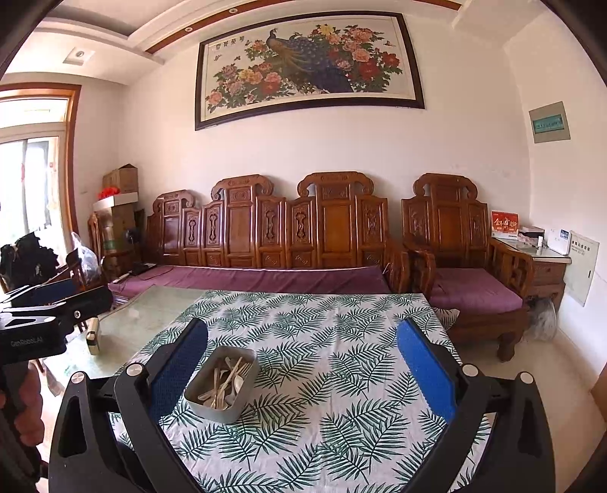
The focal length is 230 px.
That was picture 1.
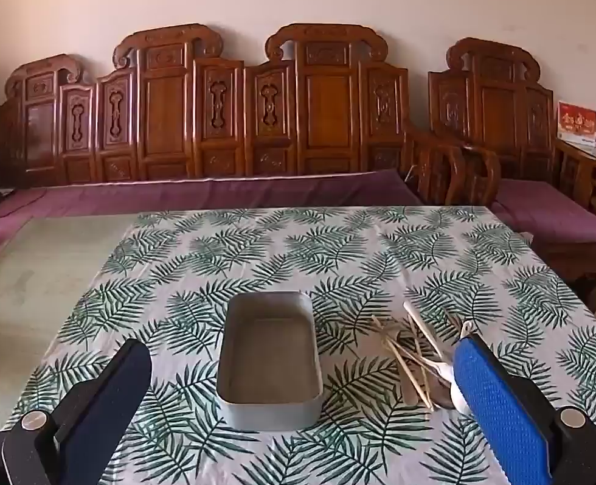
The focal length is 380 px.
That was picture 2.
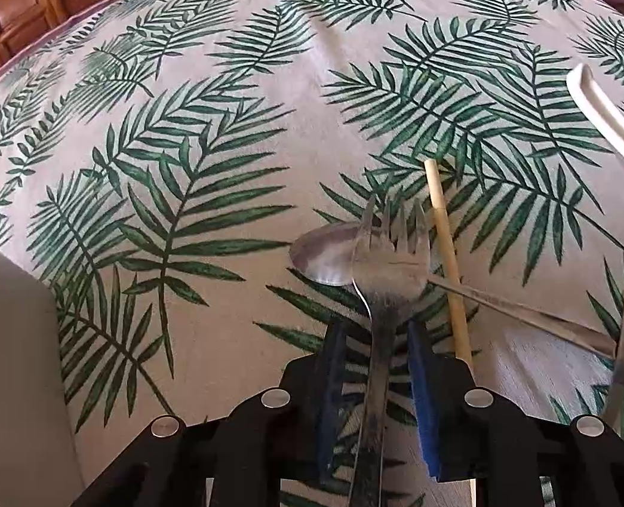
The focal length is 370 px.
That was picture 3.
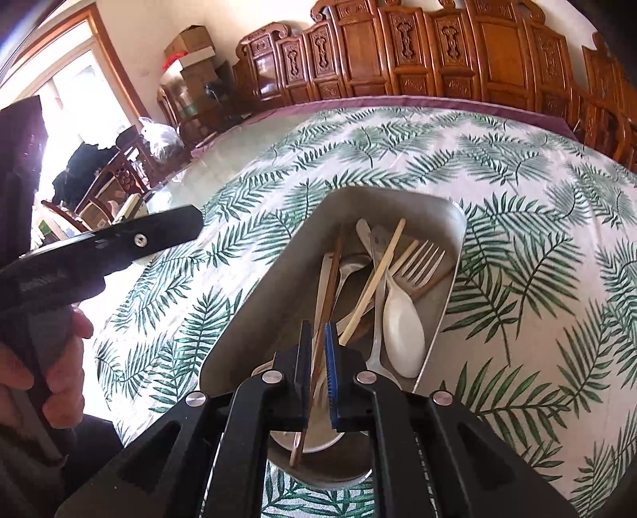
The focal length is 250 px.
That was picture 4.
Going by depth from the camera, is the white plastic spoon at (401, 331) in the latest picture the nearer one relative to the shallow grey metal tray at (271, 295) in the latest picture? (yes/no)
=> Yes.
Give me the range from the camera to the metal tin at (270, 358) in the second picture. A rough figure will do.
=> Somewhere near 50 cm.
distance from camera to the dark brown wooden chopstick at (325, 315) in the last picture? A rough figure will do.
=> It's roughly 17 cm from the lens.
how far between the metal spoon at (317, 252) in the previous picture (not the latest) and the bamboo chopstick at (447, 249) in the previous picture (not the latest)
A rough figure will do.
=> Around 5 cm, point to point.
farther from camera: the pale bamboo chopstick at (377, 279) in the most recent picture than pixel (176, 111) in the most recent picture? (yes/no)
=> No.
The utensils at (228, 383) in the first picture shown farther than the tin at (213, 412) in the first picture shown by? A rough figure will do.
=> Approximately 11 cm.
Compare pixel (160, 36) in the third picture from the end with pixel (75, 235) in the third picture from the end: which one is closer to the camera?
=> Pixel (75, 235) in the third picture from the end.
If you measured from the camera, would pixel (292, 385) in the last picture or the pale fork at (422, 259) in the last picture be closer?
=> Pixel (292, 385) in the last picture is nearer.
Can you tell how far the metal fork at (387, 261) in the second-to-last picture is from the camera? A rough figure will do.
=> It's 13 cm away.
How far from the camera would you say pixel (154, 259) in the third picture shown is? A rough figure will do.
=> Estimated at 16 cm.
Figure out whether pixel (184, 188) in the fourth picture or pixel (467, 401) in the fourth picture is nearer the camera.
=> The closer one is pixel (467, 401) in the fourth picture.
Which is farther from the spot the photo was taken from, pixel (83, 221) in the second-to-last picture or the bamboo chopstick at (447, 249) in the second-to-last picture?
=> My answer is pixel (83, 221) in the second-to-last picture.
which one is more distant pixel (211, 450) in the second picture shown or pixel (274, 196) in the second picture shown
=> Probably pixel (274, 196) in the second picture shown.
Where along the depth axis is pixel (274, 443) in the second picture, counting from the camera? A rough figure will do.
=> Maybe 38 cm.
